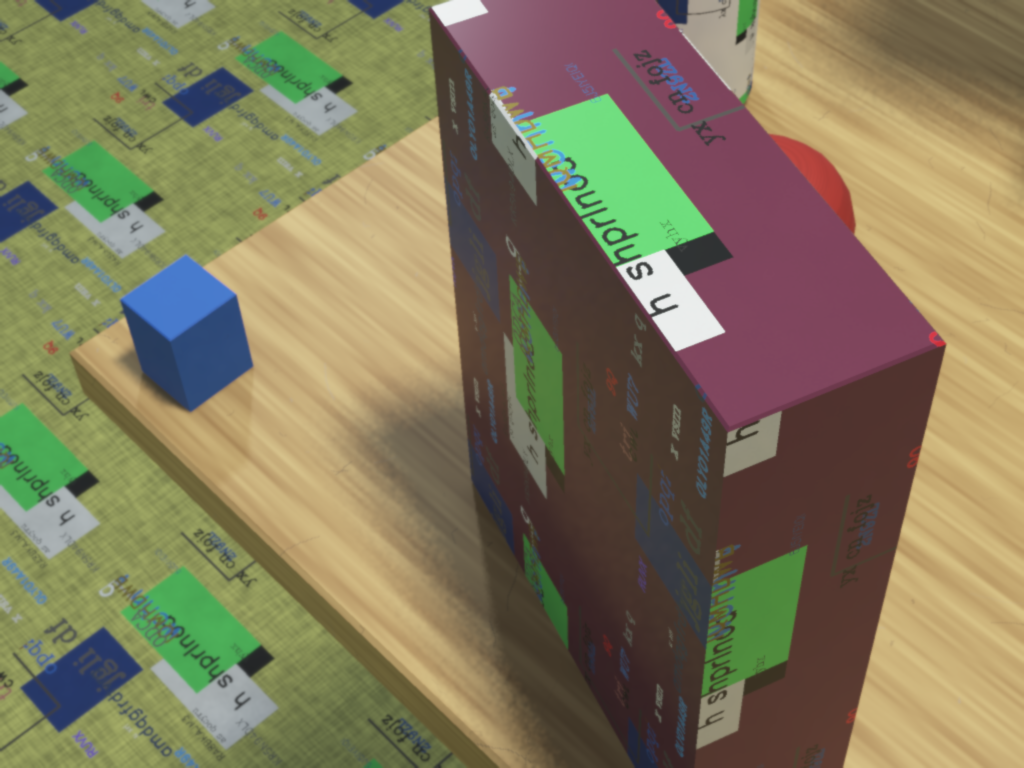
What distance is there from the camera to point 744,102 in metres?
0.769

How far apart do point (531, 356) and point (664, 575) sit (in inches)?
3.26

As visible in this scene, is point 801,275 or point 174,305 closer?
point 801,275

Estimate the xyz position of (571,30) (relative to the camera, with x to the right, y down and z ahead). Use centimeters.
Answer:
(1.6, -9.6, 46.8)

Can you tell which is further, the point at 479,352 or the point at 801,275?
the point at 479,352

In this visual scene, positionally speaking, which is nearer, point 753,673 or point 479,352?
point 753,673

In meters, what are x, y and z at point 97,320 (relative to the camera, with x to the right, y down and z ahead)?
(-0.455, -0.070, 1.883)

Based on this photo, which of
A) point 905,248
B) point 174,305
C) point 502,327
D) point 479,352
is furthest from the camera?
point 905,248

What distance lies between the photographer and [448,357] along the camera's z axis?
688mm

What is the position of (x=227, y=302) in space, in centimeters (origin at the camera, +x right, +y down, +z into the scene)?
(-10.8, -3.1, 65.3)

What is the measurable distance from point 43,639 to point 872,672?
1.190 metres

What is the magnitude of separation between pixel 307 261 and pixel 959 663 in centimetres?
31.2

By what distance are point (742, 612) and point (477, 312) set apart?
0.150 m

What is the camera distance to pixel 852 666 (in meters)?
0.500

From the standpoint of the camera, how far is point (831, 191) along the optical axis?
65.5cm

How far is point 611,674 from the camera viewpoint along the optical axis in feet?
1.817

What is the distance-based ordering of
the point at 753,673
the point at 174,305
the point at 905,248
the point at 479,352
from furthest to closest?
the point at 905,248
the point at 174,305
the point at 479,352
the point at 753,673

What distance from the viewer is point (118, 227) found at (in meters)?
1.974

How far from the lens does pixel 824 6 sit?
0.819 meters

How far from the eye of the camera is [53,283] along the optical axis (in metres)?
1.921

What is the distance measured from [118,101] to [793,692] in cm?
177.0

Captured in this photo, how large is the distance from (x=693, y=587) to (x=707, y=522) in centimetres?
3.4

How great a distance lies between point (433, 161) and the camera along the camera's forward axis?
0.761 m
